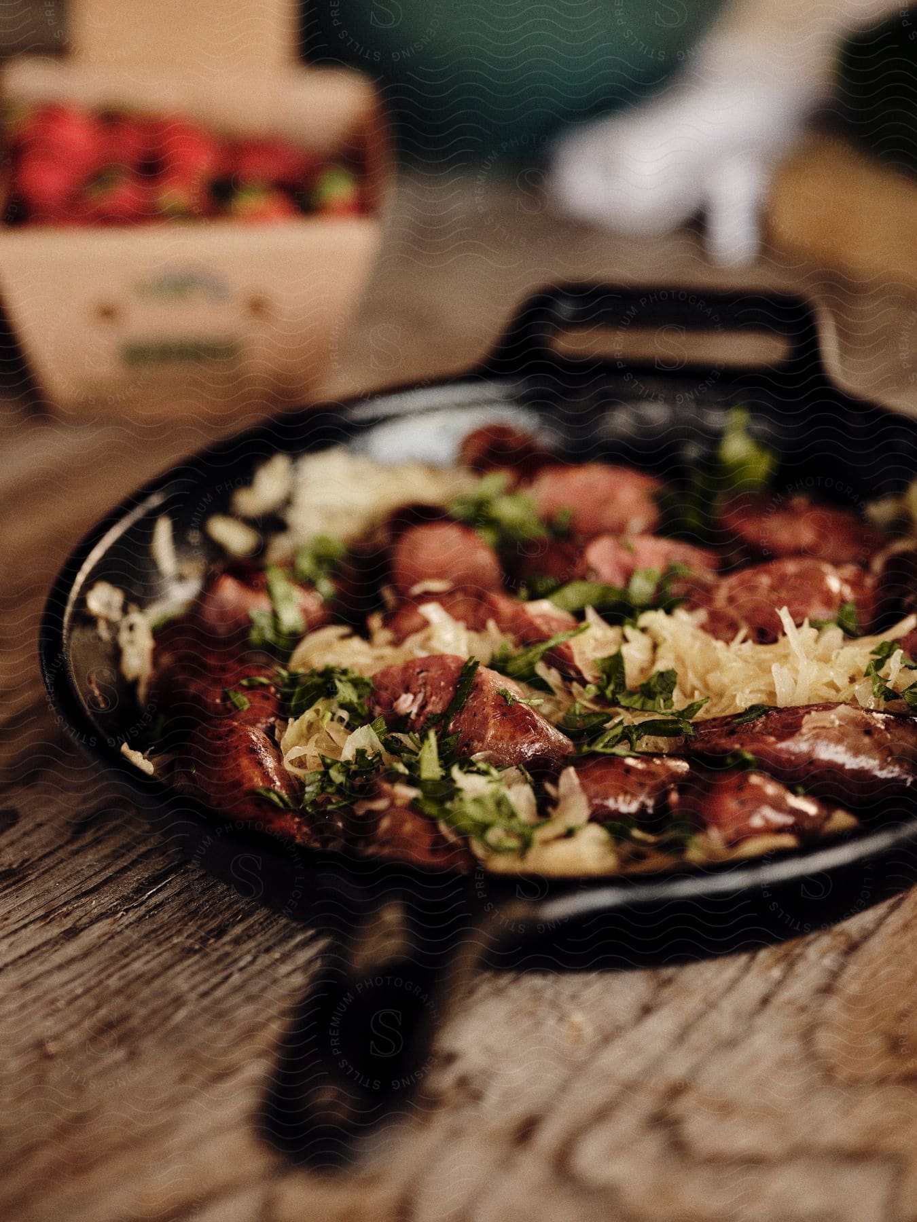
Of the skillet handle near (653, 313) and the sliced sausage near (476, 717), which sits deeper in the scene?
[a] the sliced sausage
[b] the skillet handle
b

What's the end-to-end length of the skillet handle near (653, 313)?
[a] 16.1 cm
[b] 9.9 cm
b

